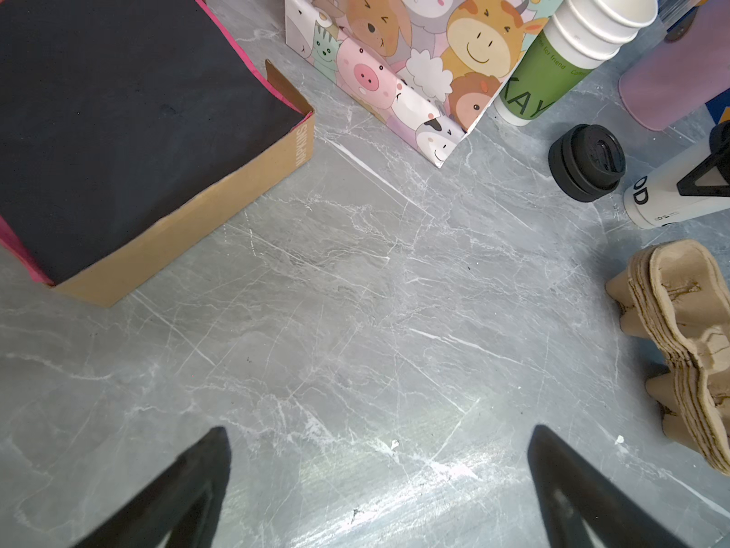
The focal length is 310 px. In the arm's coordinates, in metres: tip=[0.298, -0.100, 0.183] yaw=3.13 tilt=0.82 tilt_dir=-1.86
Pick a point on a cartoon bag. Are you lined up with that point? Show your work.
Cartoon bag: at (409, 61)
Going straight down, the gripper lands at: (324, 402)
Error right in the picture ≈ 0.051 m
Error up in the picture ≈ 0.260 m
Picture right, in the arm's axes = (cos(yaw), sin(yaw)) = (cos(3.13), sin(3.13)) = (-1.000, 0.012)
Picture up, in the arm's axes = (-sin(yaw), cos(yaw)) = (-0.012, -1.000)
Move = error right · picture right + error up · picture up = 0.051 · (-1.000, 0.012) + 0.260 · (-0.012, -1.000) = (-0.054, -0.259) m
Target = tip + move = (0.298, -0.100) + (-0.054, -0.259) = (0.244, -0.359) m
Distance to move = √((-0.054)² + (-0.259)²) = 0.265 m
Lined up (within 0.02 m)? 0.265 ≥ 0.02, so no
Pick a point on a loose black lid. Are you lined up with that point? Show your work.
Loose black lid: at (587, 162)
Going straight down, the gripper lands at: (324, 402)
Error right in the picture ≈ 0.290 m
Error up in the picture ≈ 0.241 m
Picture right, in the arm's axes = (cos(yaw), sin(yaw)) = (cos(3.13), sin(3.13)) = (-1.000, 0.012)
Picture up, in the arm's axes = (-sin(yaw), cos(yaw)) = (-0.012, -1.000)
Move = error right · picture right + error up · picture up = 0.290 · (-1.000, 0.012) + 0.241 · (-0.012, -1.000) = (-0.293, -0.238) m
Target = tip + move = (0.298, -0.100) + (-0.293, -0.238) = (0.005, -0.338) m
Distance to move = √((-0.293)² + (-0.238)²) = 0.377 m
Lined up (within 0.02 m)? 0.377 ≥ 0.02, so no
